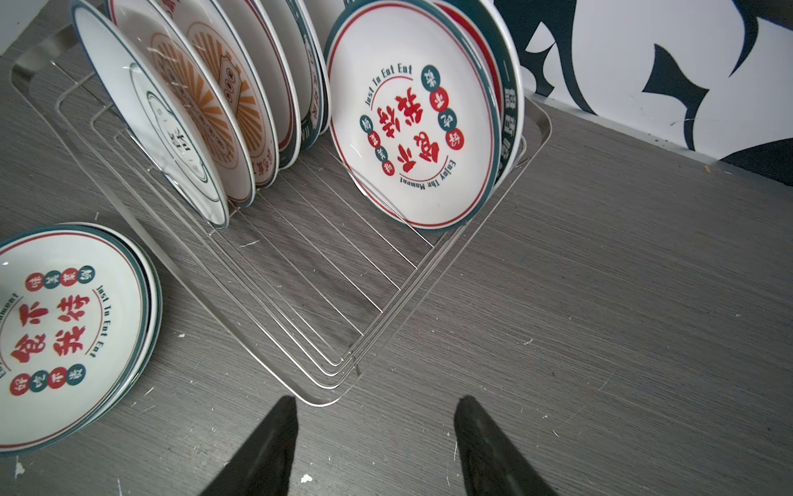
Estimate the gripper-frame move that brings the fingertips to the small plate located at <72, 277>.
In the end effector's own frame, reaching the small plate located at <72, 277> takes a move of 32.4 cm to the left, 7.0 cm down and 19.3 cm forward.
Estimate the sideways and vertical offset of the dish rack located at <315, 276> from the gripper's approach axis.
The sideways and vertical offset from the gripper's axis to the dish rack located at <315, 276> is 7.3 cm to the left and 8.6 cm down.
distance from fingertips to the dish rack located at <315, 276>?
About 24.6 cm from the dish rack located at <315, 276>.
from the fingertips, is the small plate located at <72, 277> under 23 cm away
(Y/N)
N
